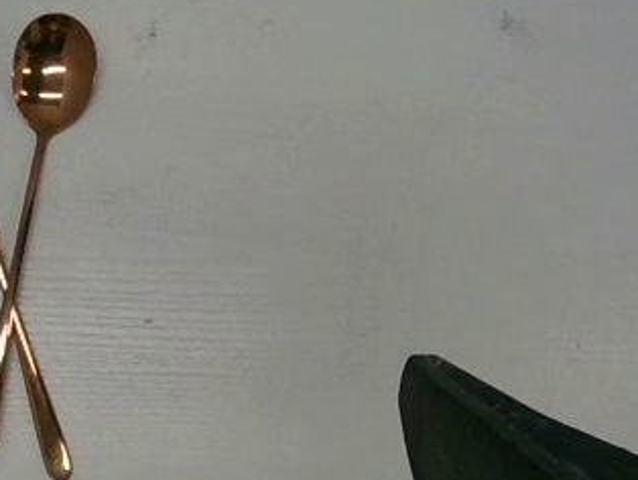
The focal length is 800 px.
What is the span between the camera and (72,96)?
0.361 metres

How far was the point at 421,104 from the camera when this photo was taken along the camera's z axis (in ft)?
1.381

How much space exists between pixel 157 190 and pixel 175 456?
0.125m

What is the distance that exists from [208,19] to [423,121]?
0.121m

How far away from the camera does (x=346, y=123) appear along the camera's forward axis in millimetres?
408

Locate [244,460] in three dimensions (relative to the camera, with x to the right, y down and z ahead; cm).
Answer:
(-3.4, 10.0, 35.4)

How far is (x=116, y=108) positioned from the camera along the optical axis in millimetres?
380

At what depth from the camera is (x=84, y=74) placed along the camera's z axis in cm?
36.3

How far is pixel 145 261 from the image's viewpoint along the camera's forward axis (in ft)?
1.197

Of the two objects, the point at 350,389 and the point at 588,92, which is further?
the point at 588,92

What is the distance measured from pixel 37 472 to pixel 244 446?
0.305 feet

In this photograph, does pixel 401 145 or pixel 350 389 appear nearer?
pixel 350 389

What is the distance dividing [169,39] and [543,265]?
8.56 inches

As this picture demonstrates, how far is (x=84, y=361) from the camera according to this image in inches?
13.64

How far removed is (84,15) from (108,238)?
115 mm

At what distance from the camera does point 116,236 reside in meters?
0.364

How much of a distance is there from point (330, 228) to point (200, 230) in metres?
0.063

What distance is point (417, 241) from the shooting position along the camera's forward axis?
40.2cm

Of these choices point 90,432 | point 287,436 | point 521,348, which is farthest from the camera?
point 521,348

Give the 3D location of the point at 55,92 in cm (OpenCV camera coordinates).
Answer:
(-12.1, -6.8, 35.5)

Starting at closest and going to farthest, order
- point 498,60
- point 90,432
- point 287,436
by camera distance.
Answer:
point 90,432, point 287,436, point 498,60

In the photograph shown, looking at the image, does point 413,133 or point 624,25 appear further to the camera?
point 624,25

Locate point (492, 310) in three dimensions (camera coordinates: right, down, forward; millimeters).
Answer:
(83, 35, 403)
